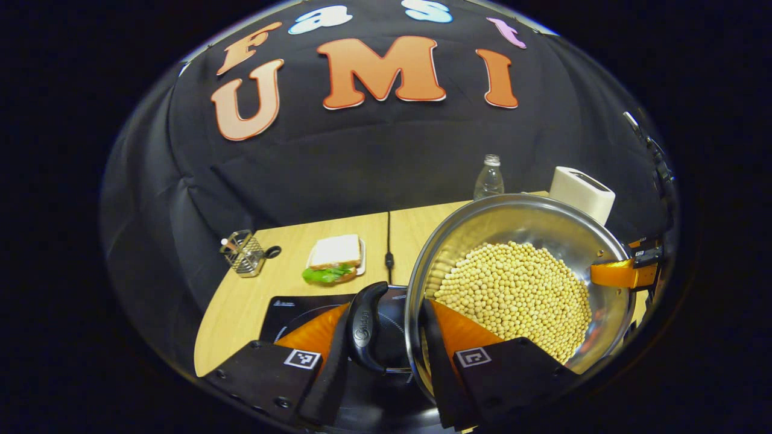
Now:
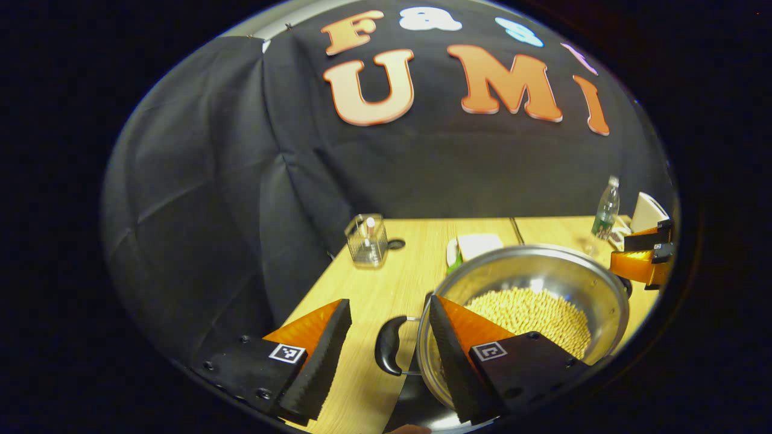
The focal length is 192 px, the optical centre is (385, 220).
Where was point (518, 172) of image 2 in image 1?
[387, 162]
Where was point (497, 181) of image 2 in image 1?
[368, 172]
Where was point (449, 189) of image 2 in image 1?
[326, 186]
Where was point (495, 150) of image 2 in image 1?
[360, 146]
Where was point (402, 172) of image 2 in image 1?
[286, 177]
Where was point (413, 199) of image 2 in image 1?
[300, 198]
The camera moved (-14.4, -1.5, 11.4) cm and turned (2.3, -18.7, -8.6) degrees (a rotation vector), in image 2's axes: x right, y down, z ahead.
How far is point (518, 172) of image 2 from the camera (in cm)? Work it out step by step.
Match in image 1: (387, 162)
Lens distortion: too large to triangulate
Depth ≈ 41.1 cm
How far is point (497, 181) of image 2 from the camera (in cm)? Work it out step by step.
Match in image 1: (368, 172)
Lens distortion: too large to triangulate
Depth ≈ 44.4 cm
